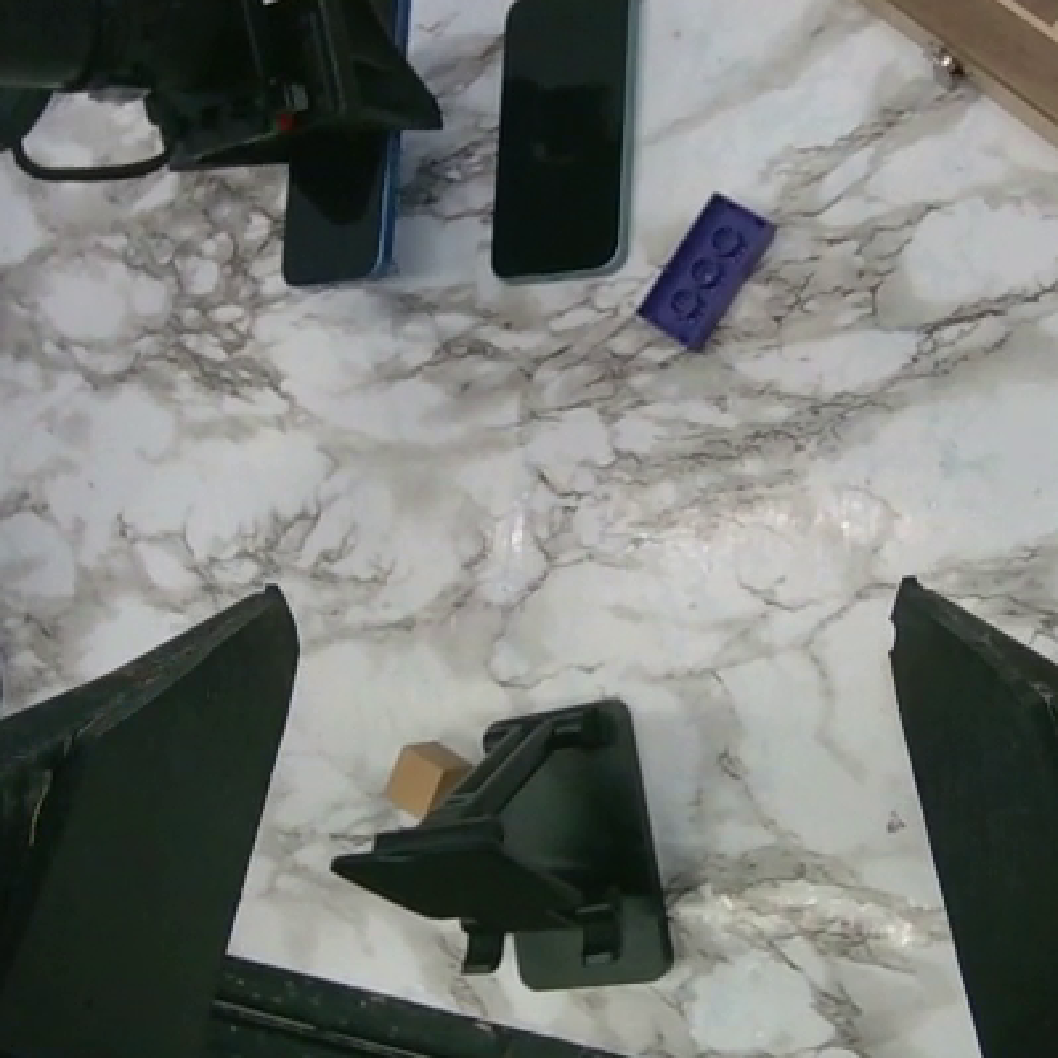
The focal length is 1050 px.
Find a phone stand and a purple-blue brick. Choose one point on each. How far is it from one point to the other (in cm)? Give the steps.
Phone stand: at (494, 847), depth ≈ 33.9 cm
Purple-blue brick: at (717, 255), depth ≈ 45.1 cm
Offset in the image plane ≈ 23.2 cm
Depth offset = 45.1 − 33.9 = 11.2 cm
Distance = √(offset in the image plane² + depth offset²) = √(23.2² + 11.2²) = 25.8 cm
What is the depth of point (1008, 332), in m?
0.406
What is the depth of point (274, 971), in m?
0.509
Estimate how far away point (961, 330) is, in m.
0.413
